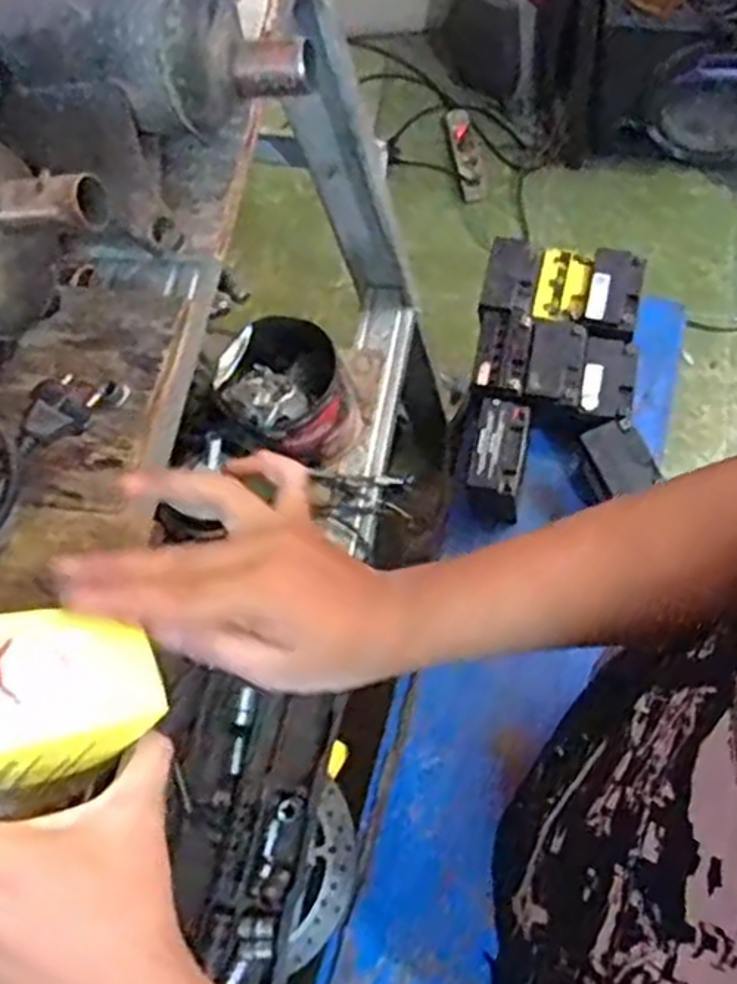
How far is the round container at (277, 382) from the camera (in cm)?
109.0
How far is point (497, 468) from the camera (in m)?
1.066
